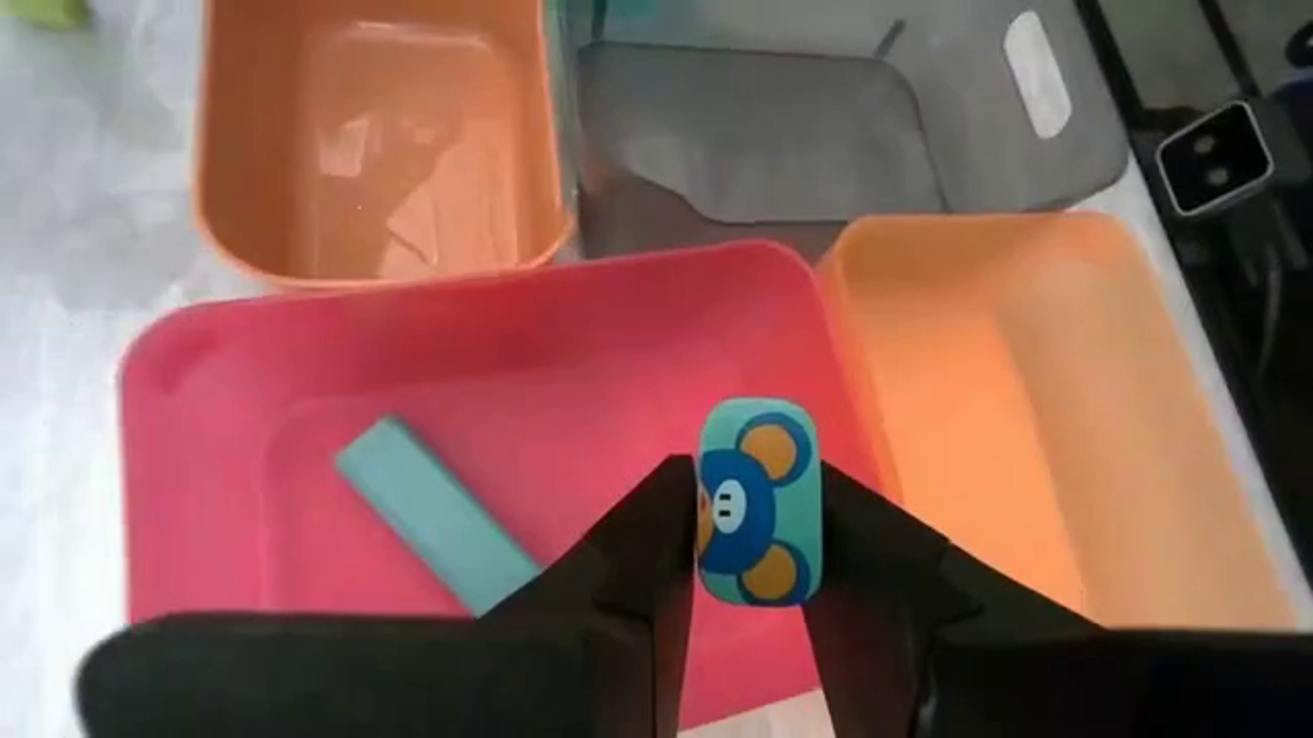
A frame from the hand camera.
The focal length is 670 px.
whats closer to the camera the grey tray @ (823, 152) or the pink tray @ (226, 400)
pink tray

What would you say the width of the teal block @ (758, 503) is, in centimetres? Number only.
1.6

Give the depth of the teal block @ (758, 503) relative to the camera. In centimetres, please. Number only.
8.5

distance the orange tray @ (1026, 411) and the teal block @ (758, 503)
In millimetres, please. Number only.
252

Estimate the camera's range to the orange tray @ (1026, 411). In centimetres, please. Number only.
28.9

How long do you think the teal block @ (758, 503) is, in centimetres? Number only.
2.6

